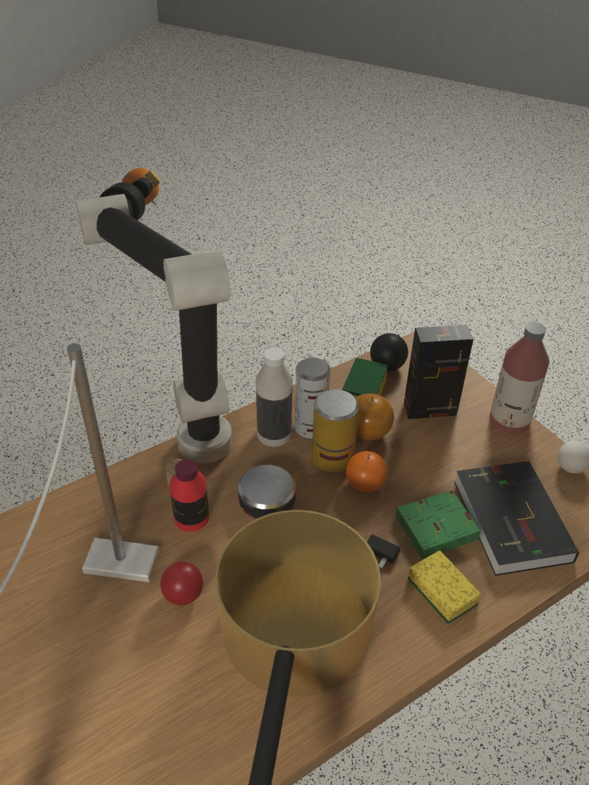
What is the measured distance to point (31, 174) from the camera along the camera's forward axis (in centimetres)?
337.9

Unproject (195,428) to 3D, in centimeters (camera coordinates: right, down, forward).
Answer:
(-15.0, 5.4, 121.9)

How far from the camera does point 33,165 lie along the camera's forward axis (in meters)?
3.433

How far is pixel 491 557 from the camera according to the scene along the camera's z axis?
1.119m

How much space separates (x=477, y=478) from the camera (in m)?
1.202

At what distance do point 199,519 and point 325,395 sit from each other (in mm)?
258

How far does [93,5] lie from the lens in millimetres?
4196

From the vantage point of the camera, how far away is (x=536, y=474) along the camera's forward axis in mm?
1212

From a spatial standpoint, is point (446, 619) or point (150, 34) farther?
point (150, 34)

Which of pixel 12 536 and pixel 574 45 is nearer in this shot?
pixel 12 536

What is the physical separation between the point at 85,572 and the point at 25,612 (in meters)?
0.090

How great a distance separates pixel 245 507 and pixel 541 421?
4.684ft

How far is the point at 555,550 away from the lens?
110.9 centimetres

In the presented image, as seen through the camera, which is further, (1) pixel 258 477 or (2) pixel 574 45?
(2) pixel 574 45

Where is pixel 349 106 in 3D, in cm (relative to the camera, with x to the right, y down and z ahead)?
(26.9, -140.6, 393.0)

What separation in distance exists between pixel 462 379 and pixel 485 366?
1291 mm

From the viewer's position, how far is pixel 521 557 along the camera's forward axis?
3.606 feet
